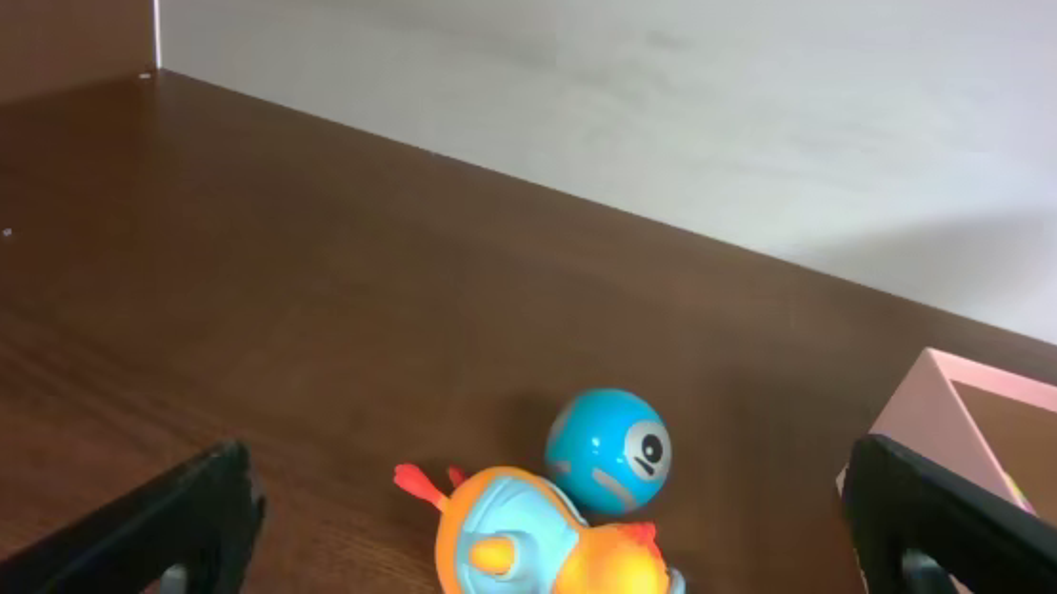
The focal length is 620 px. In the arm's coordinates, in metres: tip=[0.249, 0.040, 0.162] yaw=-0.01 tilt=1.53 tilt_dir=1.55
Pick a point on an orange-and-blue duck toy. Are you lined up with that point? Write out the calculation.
Orange-and-blue duck toy: at (520, 545)
Spot straight below the gripper: below the picture
Offset right in the picture ≈ 0.016 m
Offset up in the picture ≈ 0.075 m
Picture right, in the arm's axes = (cos(yaw), sin(yaw)) = (cos(-0.01), sin(-0.01)) = (1.000, -0.010)
Picture up, in the arm's axes = (-sin(yaw), cos(yaw)) = (0.010, 1.000)
Move = offset right * picture right + offset up * picture up = 0.016 * (1.000, -0.010) + 0.075 * (0.010, 1.000) = (0.017, 0.075) m
Target = tip + move = (0.249, 0.040) + (0.017, 0.075) = (0.266, 0.115) m
Length of the move = sqrt(0.017^2 + 0.075^2) = 0.077 m
Lined up (within 0.02 m)? 0.077 >= 0.02, so no
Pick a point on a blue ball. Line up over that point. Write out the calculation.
Blue ball: at (608, 440)
Spot straight below the gripper: below the picture
Offset right in the picture ≈ 0.052 m
Offset up in the picture ≈ 0.132 m
Picture right, in the arm's axes = (cos(yaw), sin(yaw)) = (cos(-0.01), sin(-0.01)) = (1.000, -0.010)
Picture up, in the arm's axes = (-sin(yaw), cos(yaw)) = (0.010, 1.000)
Move = offset right * picture right + offset up * picture up = 0.052 * (1.000, -0.010) + 0.132 * (0.010, 1.000) = (0.053, 0.131) m
Target = tip + move = (0.249, 0.040) + (0.053, 0.131) = (0.302, 0.171) m
Length of the move = sqrt(0.053^2 + 0.131^2) = 0.141 m
Lined up already (within 0.02 m)? 0.141 >= 0.02, so no
